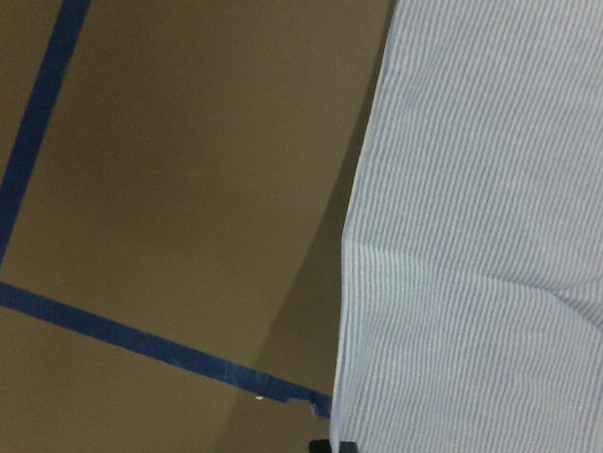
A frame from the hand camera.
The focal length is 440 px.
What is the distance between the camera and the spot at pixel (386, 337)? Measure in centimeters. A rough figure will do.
19
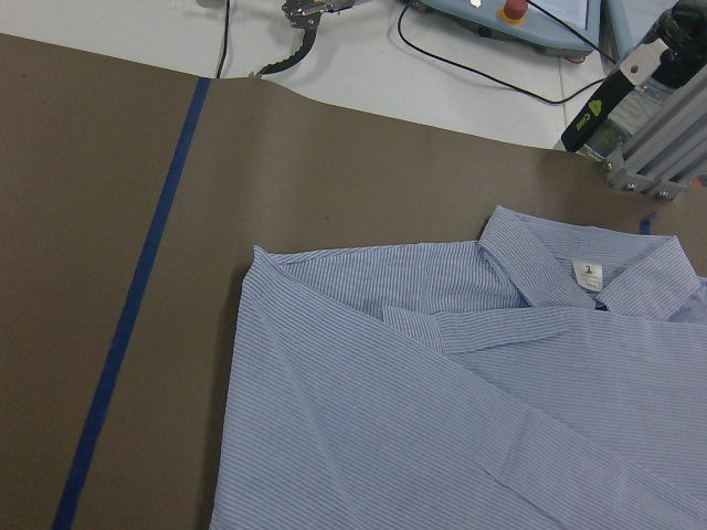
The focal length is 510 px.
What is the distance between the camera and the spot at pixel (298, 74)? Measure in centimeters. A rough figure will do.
60
